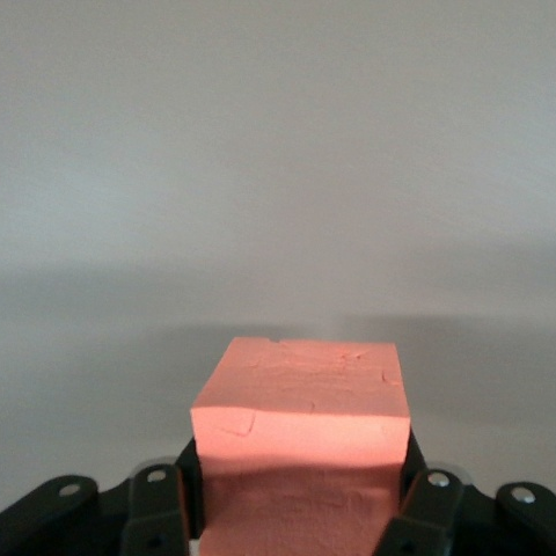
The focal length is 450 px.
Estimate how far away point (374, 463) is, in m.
0.129
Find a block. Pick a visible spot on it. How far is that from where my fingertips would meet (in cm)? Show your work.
Where the fingertips would meet: at (307, 452), depth ≈ 16.4 cm
Block: at (300, 419), depth ≈ 12.7 cm
Ahead = object depth - fingertip depth = 12.7 - 16.4 = -3.7 cm
Right of the fingertips ≈ 0.0 cm
Down from the fingertips ≈ -2.3 cm
Distance = sqrt(ahead^2 + right^2 + down^2) = sqrt((-3.7)^2 + 0.0^2 + (-2.3)^2) = 4.4 cm
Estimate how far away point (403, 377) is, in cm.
28.0
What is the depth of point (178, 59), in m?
0.261
